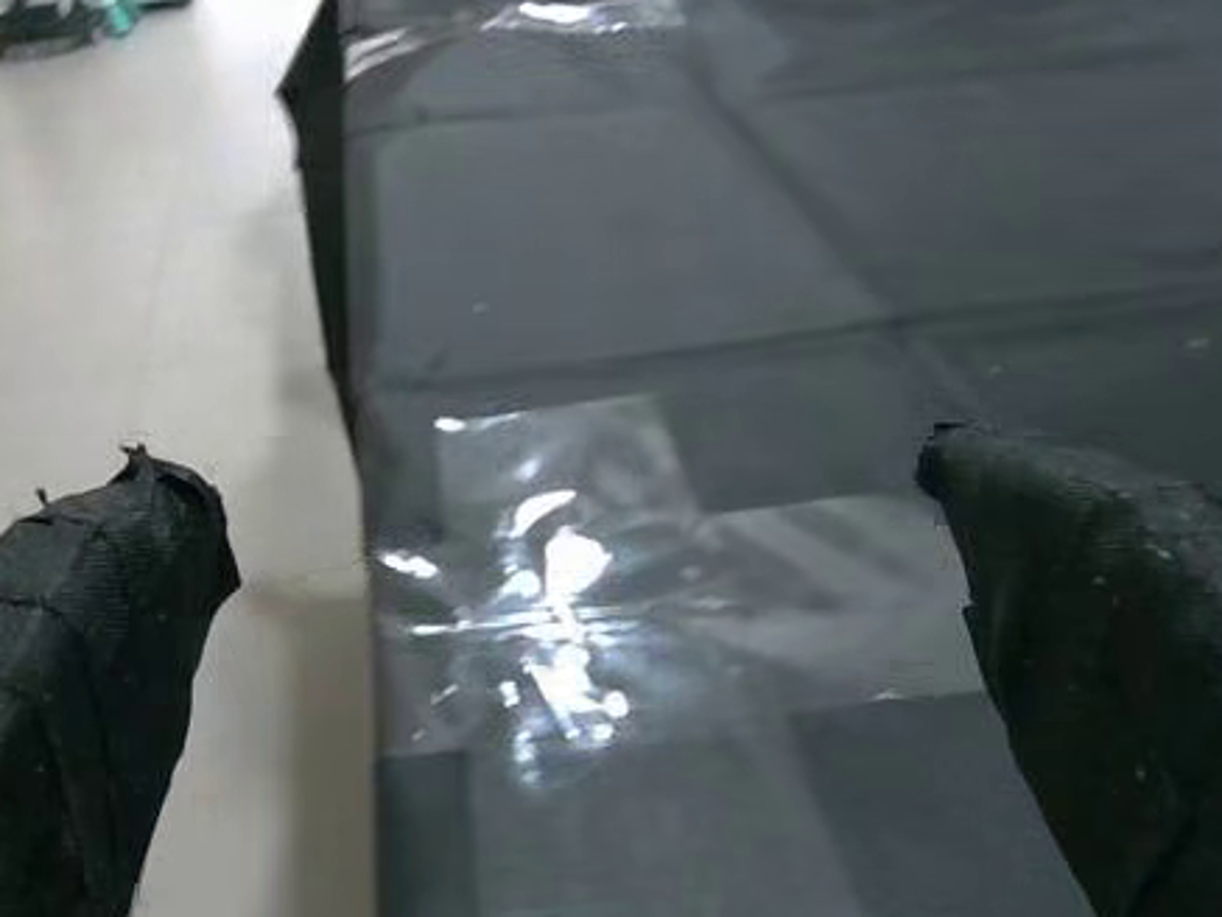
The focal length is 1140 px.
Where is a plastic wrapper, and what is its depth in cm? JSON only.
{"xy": [650, 12], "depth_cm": 59.3}
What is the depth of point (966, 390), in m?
0.290
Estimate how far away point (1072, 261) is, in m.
0.342
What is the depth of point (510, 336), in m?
0.328
